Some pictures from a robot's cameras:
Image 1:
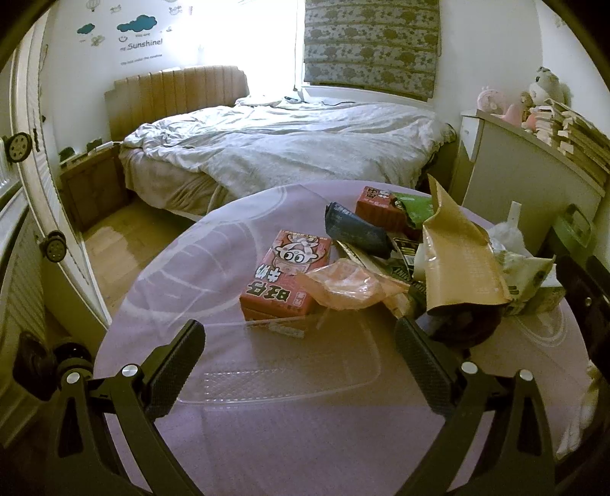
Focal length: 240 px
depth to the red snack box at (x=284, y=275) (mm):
173
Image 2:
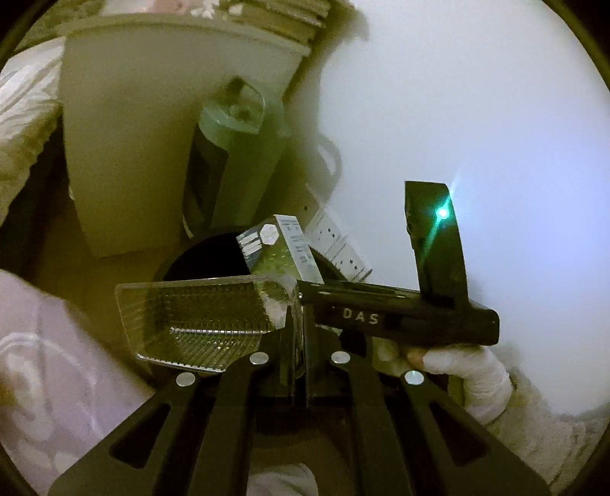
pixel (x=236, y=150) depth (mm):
382
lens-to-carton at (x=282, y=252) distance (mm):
198
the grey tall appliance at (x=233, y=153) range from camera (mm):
384
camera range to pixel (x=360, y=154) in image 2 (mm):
435
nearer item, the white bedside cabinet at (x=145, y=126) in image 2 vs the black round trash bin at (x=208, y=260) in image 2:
black round trash bin
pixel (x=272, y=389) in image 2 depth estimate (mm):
70
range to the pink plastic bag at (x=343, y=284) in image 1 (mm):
137
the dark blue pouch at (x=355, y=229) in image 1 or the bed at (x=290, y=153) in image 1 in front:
dark blue pouch
